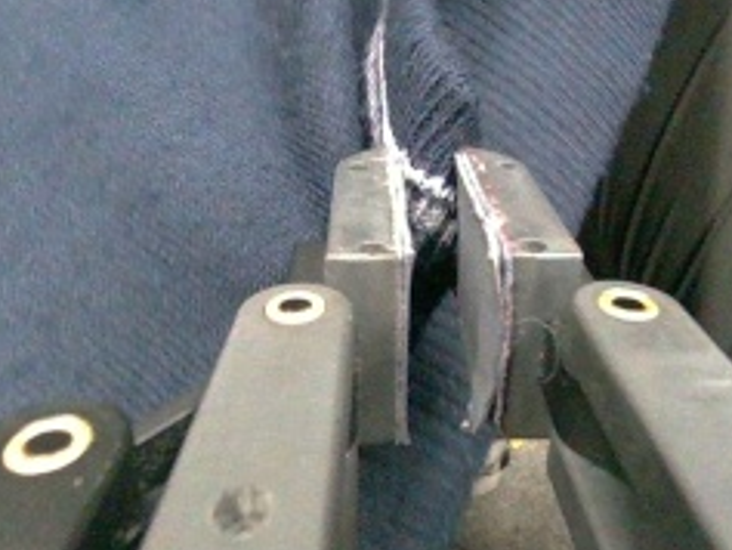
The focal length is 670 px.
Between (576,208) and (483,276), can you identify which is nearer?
(483,276)

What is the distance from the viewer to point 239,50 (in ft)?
0.49

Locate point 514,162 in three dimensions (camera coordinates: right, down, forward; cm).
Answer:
(2.4, -1.9, 10.9)

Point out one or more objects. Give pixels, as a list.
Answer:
- garment [44, 78]

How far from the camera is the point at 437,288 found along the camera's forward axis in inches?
4.44

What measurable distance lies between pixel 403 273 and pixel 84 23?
0.11 m

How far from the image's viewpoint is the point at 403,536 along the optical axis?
0.365 feet

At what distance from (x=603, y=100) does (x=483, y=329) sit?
86 millimetres

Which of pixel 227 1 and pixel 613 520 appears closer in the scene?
pixel 613 520

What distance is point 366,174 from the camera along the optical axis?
10.8 cm

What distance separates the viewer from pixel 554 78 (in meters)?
0.15

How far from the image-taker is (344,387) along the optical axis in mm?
66

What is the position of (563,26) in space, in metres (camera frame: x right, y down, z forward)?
(0.046, -0.058, 0.152)

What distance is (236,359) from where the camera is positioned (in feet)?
0.23

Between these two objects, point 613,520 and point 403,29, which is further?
point 403,29

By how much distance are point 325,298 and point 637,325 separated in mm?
35

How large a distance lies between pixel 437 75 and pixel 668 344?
0.07m

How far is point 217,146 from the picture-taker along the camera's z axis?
0.505 feet
